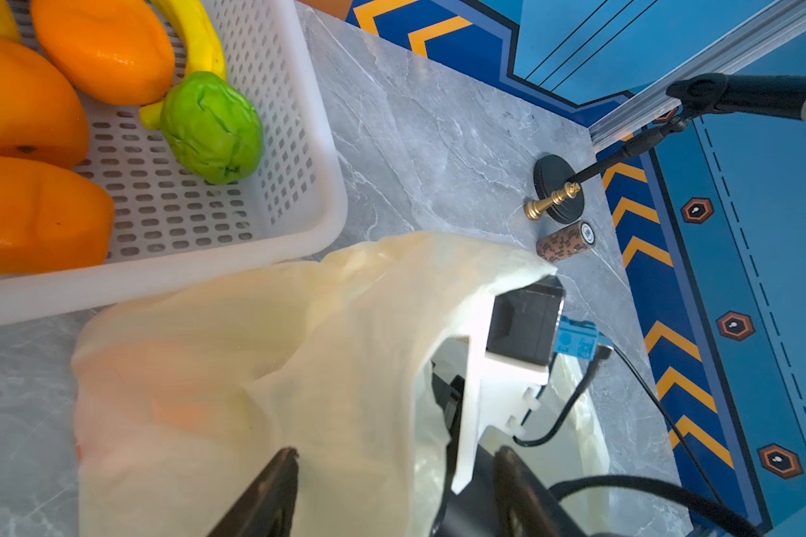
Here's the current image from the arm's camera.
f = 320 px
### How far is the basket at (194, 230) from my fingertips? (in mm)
approx. 252 millimeters

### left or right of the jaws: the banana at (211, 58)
left

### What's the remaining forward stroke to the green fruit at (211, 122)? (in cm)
approx. 18.4 centimeters

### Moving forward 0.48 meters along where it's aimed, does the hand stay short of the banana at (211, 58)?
no

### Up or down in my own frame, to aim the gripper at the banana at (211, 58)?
up

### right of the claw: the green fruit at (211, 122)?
no

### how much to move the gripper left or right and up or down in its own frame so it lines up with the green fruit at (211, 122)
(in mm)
left 129 millimeters and up 80 millimeters

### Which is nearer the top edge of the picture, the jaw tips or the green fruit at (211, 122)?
the green fruit at (211, 122)

